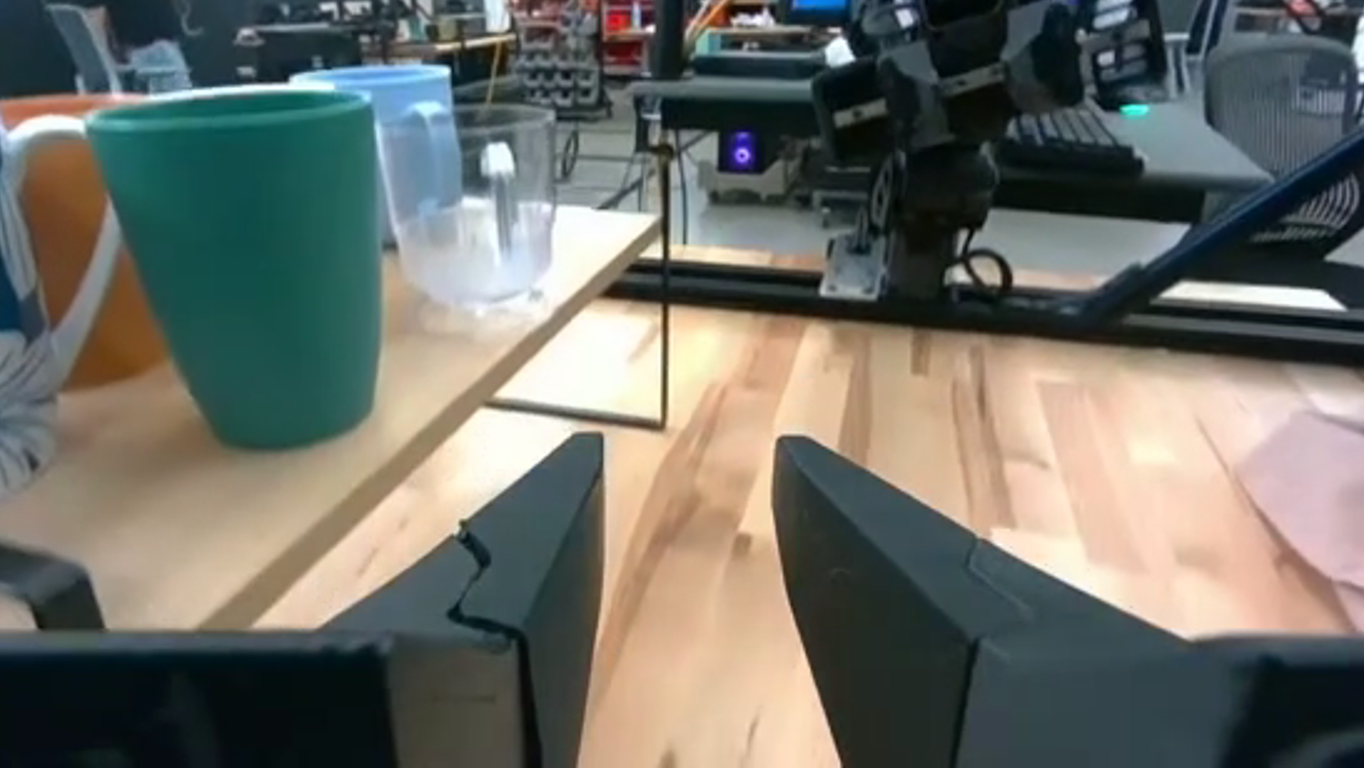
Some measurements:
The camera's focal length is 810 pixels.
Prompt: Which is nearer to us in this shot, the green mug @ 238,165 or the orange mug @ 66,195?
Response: Going with the green mug.

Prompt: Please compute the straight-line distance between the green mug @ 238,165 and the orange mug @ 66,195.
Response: Roughly 3.4 inches.

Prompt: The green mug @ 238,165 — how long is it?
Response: Maybe 4.8 inches.

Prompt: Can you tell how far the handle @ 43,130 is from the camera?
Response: Around 9.0 inches.

